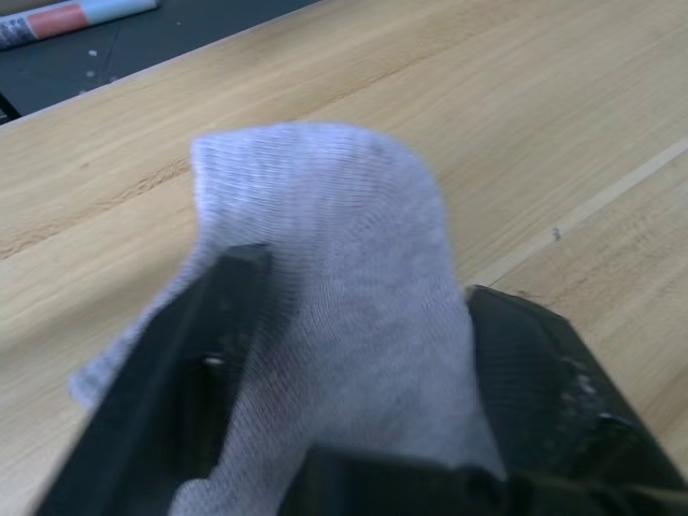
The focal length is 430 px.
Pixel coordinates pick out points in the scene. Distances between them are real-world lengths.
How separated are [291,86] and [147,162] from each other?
0.054 m

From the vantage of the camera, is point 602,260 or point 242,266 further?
point 602,260

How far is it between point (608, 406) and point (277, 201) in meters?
0.074

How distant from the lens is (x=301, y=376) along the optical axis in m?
0.087

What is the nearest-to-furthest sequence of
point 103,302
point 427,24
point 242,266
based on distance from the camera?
point 242,266 → point 103,302 → point 427,24

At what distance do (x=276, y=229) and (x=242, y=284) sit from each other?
0.093 ft

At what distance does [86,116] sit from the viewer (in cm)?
13.6

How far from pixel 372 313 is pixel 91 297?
76 millimetres

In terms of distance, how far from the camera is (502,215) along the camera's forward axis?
4.97 inches

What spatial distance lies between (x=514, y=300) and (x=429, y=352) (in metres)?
0.021

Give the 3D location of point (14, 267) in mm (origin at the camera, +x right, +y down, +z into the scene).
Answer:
(-92, 2, 115)

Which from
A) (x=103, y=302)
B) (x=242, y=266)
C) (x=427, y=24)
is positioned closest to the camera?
(x=242, y=266)

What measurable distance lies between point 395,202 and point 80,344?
8.8 cm

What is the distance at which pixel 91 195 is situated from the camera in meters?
0.124

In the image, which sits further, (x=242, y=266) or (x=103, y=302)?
(x=103, y=302)

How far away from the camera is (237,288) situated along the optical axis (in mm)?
71

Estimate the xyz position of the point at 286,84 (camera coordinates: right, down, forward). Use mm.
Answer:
(-20, -60, 146)

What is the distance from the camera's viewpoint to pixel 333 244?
0.098 meters

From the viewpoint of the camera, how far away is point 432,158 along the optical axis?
135 mm

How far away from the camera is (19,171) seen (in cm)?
12.9

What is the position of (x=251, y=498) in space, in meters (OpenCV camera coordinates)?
(-0.017, 0.044, 0.076)

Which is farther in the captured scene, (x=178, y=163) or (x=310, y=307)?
(x=178, y=163)

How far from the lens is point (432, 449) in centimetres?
8.3
